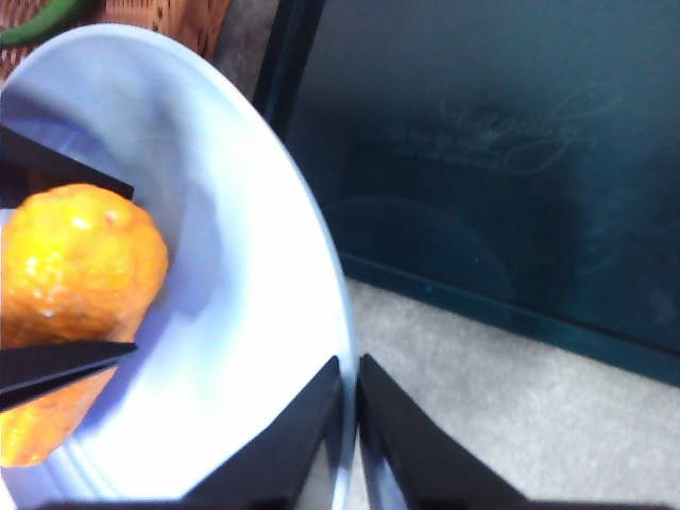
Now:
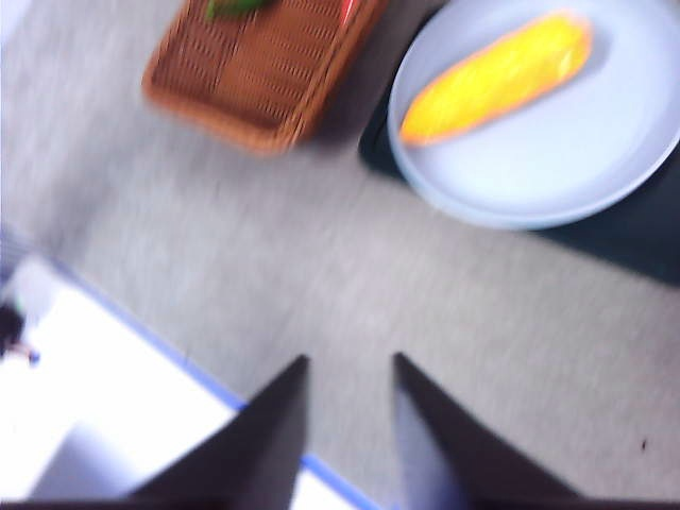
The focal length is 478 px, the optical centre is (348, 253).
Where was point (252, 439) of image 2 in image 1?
on the gripper
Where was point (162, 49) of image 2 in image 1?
out of view
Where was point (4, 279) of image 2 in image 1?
out of view
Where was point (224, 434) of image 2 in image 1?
on the gripper
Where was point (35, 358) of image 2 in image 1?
out of view
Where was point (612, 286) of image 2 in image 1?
[646, 408]
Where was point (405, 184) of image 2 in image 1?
hidden
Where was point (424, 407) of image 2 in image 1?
on the gripper
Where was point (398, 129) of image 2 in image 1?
hidden
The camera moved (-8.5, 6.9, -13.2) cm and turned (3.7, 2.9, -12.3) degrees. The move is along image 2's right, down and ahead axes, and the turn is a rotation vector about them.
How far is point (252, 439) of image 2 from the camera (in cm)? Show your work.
Match in image 1: it moves with the camera, so can't triangulate
Depth ≈ 7.9 cm
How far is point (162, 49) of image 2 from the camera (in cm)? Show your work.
Match in image 1: out of view, so can't triangulate
Depth ≈ 44.6 cm
